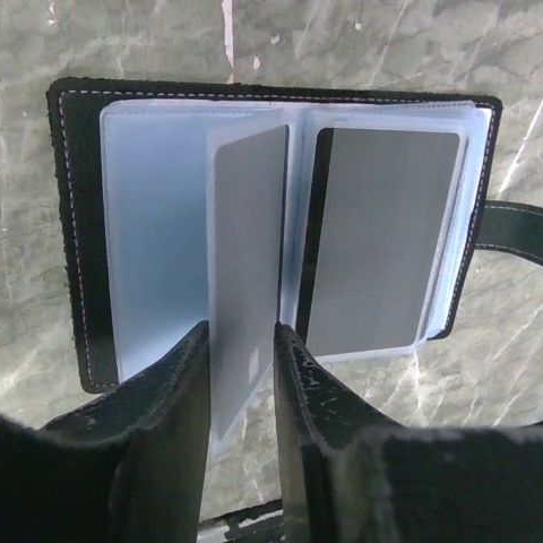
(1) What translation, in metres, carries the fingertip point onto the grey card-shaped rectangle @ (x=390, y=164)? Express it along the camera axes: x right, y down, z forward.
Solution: [0.049, -0.055, 0.016]
